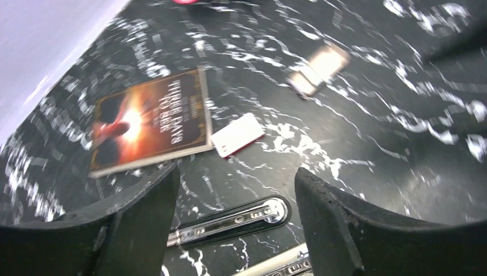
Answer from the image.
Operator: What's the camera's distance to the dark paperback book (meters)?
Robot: I'd say 0.393 meters.
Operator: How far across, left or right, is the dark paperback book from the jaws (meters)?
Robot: My estimate is 0.134 meters to the left.
